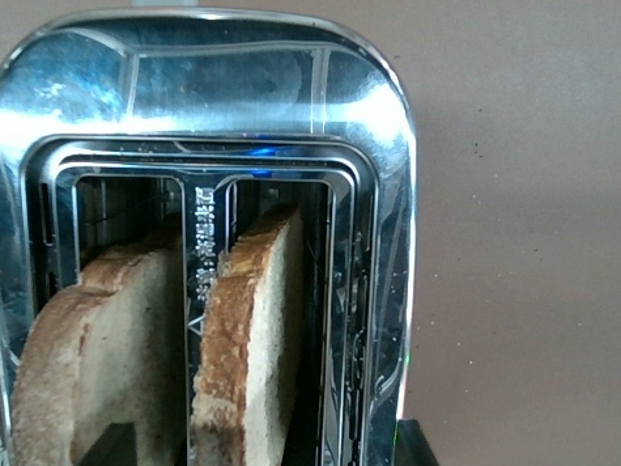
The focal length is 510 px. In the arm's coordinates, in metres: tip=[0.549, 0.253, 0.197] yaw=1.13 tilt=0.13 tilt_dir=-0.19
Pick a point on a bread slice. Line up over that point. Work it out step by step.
Bread slice: pixel (246, 378)
Where the gripper would land: (266, 438)
Gap right in the image ~ -0.005 m
Gap up in the image ~ 0.029 m
Image right, in the arm's axes = (cos(yaw), sin(yaw)) = (cos(1.13), sin(1.13)) = (0.427, 0.904)
Image up, in the arm's axes = (-sin(yaw), cos(yaw)) = (-0.904, 0.427)
Move = gap right * image right + gap up * image up = -0.005 * (0.427, 0.904) + 0.029 * (-0.904, 0.427) = (-0.028, 0.008) m
Target = tip + move = (0.549, 0.253) + (-0.028, 0.008) = (0.521, 0.261) m
Length of the move = sqrt((-0.028)**2 + 0.008**2) = 0.029 m
Lined up before moving (within 0.02 m)? 0.029 >= 0.02, so no
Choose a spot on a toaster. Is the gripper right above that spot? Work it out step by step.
Toaster: pixel (135, 117)
Where the gripper would land: (266, 438)
Gap right in the image ~ -0.040 m
Gap up in the image ~ 0.103 m
Image right, in the arm's axes = (cos(yaw), sin(yaw)) = (cos(1.13), sin(1.13)) = (0.427, 0.904)
Image up, in the arm's axes = (-sin(yaw), cos(yaw)) = (-0.904, 0.427)
Move = gap right * image right + gap up * image up = -0.040 * (0.427, 0.904) + 0.103 * (-0.904, 0.427) = (-0.110, 0.008) m
Target = tip + move = (0.549, 0.253) + (-0.110, 0.008) = (0.439, 0.261) m
Length of the move = sqrt((-0.110)**2 + 0.008**2) = 0.110 m
Lined up (within 0.02 m)? 0.110 >= 0.02, so no
